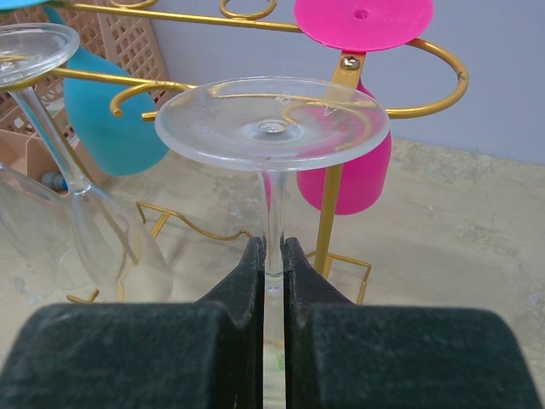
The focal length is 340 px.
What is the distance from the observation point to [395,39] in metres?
0.160

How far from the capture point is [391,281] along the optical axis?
1.449ft

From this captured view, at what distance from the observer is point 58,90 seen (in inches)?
24.49

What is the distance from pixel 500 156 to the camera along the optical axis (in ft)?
1.857

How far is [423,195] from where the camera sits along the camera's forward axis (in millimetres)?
524

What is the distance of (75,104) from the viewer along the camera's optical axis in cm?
28.1

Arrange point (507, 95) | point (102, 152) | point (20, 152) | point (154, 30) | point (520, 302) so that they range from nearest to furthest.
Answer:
point (102, 152) < point (520, 302) < point (507, 95) < point (20, 152) < point (154, 30)

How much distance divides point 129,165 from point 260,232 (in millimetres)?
220

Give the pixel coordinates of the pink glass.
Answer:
(362, 181)

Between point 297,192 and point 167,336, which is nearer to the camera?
point 167,336

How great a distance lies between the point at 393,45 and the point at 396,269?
0.350 metres

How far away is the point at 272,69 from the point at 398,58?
0.211m

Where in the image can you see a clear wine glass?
(272, 124)

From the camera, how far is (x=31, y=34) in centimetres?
15.5

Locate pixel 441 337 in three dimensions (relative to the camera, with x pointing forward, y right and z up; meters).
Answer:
(0.033, 0.016, -0.013)

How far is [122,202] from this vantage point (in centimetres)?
54.0

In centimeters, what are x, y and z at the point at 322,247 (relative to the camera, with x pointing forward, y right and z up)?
(27.1, 3.6, -3.1)

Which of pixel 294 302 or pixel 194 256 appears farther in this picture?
pixel 194 256

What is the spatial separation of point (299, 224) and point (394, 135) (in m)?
0.260
